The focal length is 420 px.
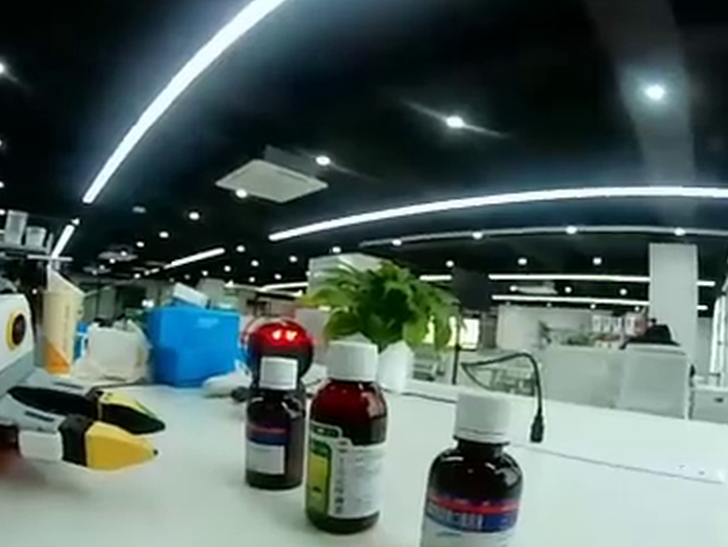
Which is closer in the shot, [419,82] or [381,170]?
[419,82]

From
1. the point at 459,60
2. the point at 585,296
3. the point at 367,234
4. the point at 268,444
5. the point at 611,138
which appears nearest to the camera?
the point at 268,444

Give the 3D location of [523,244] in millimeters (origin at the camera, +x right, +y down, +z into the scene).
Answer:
(2000, -423, 5067)

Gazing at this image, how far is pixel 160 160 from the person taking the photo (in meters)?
4.209

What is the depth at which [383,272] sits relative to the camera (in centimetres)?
99.0

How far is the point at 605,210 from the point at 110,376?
486.1 centimetres

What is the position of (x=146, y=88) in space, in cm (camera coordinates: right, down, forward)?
(-181.9, -166.7, 300.7)

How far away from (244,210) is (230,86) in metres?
2.392

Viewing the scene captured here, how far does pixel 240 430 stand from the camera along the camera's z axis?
46.7 centimetres

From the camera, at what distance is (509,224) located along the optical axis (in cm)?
483.5

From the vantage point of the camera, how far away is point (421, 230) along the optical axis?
17.343 feet

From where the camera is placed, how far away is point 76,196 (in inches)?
188.34

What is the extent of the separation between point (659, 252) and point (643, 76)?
287.6cm

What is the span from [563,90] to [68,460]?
3.351m

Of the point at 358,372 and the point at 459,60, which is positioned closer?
the point at 358,372

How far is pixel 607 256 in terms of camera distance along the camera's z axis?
194.11 inches

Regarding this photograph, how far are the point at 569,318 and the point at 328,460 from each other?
5138 millimetres

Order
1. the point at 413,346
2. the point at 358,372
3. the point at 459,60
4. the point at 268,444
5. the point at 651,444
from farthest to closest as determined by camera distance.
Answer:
the point at 459,60, the point at 413,346, the point at 651,444, the point at 268,444, the point at 358,372

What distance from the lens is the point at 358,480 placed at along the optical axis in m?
0.226

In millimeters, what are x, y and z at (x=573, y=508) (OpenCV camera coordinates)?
(169, 180, 266)

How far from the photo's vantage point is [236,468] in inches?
13.06

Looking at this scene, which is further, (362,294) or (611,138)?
(611,138)

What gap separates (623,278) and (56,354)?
5.583m
